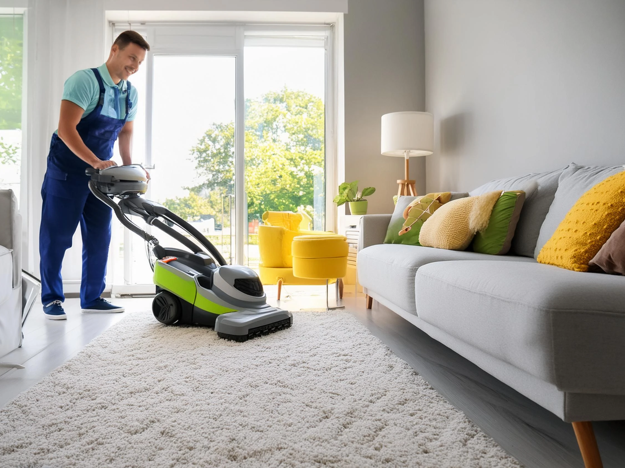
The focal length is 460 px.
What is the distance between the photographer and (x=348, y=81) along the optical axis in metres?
4.03

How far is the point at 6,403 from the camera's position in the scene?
1353mm

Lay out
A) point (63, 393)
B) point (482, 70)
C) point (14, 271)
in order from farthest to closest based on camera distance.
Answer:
point (482, 70) > point (14, 271) > point (63, 393)

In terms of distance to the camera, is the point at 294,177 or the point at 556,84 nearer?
the point at 556,84

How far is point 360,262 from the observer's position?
8.98 feet

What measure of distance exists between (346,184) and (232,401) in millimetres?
2539

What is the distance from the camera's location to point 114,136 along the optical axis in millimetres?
2947

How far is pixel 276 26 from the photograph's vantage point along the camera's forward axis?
425 centimetres

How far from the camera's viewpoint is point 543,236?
71.9 inches

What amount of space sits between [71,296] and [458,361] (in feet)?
10.3

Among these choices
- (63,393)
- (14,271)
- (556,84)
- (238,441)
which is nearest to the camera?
(238,441)

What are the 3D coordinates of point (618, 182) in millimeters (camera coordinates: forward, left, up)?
(1348, -898, 153)

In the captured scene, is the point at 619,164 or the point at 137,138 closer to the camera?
the point at 619,164

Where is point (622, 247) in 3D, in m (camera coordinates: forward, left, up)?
(1.16, -0.79, -0.03)

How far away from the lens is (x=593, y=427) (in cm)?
112

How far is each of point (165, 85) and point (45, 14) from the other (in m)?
1.04

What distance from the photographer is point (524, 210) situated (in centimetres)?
212

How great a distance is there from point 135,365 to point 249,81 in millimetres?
3222

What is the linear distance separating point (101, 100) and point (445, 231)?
7.04ft

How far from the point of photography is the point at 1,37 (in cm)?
353

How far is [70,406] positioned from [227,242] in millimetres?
2917

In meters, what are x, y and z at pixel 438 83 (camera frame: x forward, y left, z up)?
(3.83, -1.05, 1.26)

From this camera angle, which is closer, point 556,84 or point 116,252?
point 556,84
